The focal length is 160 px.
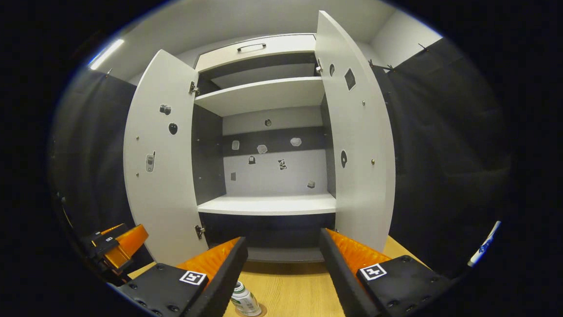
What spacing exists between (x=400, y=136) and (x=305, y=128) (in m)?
0.694

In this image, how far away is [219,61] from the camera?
1.535ft

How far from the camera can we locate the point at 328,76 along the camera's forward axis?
1.198 feet

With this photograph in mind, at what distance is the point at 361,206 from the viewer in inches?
9.78

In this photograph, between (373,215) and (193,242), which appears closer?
(373,215)

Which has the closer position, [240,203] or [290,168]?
[240,203]

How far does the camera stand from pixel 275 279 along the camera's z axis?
0.449 meters

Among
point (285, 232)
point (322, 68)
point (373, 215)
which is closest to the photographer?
point (373, 215)

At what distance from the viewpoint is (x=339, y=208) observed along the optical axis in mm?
389

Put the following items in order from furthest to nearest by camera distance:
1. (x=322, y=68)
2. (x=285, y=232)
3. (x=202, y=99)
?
(x=285, y=232) → (x=202, y=99) → (x=322, y=68)

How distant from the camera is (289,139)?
78.4 centimetres

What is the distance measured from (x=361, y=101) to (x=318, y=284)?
684 mm

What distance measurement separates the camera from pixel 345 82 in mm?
264

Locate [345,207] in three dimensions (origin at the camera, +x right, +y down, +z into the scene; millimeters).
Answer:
(158, 133, 337)

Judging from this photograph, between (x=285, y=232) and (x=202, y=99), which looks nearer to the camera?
(x=202, y=99)

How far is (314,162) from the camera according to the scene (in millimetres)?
769

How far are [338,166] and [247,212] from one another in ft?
1.052

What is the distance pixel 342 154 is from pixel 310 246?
0.445 meters

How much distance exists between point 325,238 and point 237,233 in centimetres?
69.2

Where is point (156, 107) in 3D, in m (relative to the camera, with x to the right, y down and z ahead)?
(-0.347, -0.172, 0.307)

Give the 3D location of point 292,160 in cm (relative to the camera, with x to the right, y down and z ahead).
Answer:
(5.7, 1.4, 78.2)

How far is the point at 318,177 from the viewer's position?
2.503 ft

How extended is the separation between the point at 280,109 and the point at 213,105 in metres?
0.347
